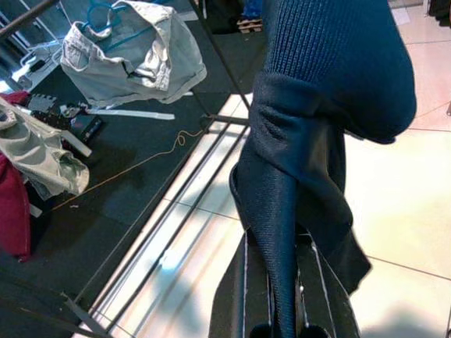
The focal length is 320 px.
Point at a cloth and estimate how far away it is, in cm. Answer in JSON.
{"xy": [115, 69], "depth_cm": 80.8}
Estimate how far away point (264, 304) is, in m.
0.07
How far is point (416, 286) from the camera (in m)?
0.85
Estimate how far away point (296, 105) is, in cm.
9.2
